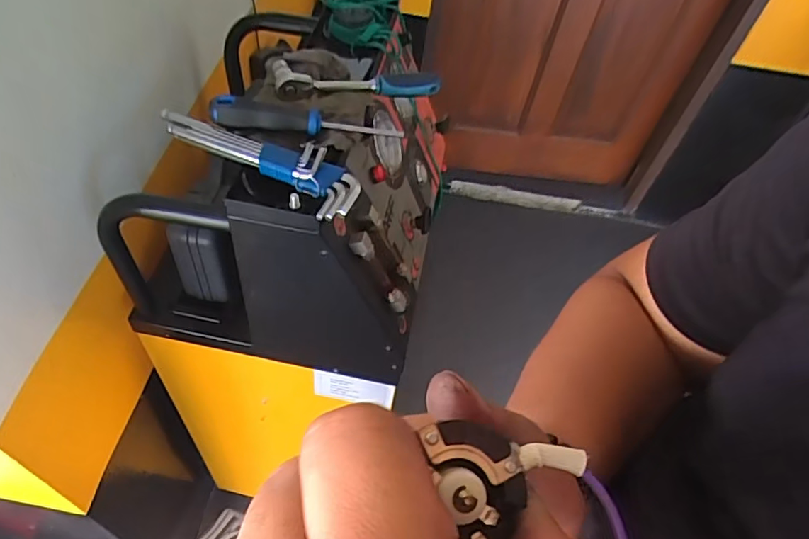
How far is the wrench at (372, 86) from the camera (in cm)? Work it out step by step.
Edges: (269, 73), (440, 84)
Real size across the line of sight ≈ 18.9 cm
Apparent size = √((440 - 269)² + (84 - 73)²) = 171 px
Focal length ≈ 530 px
Depth = focal length · real size / apparent size = 530 · 18.9 / 171 = 58.6 cm
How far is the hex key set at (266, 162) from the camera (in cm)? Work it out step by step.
Edges: (166, 112), (347, 216)
Real size across the line of sight ≈ 20.1 cm
Apparent size = √((347 - 166)² + (216 - 112)²) = 209 px
Depth = focal length · real size / apparent size = 530 · 20.1 / 209 = 51.0 cm
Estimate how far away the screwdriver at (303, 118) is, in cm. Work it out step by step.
Edges: (209, 109), (401, 140)
Real size across the line of sight ≈ 19.5 cm
Apparent size = √((401 - 209)² + (140 - 109)²) = 194 px
Depth = focal length · real size / apparent size = 530 · 19.5 / 194 = 53.3 cm
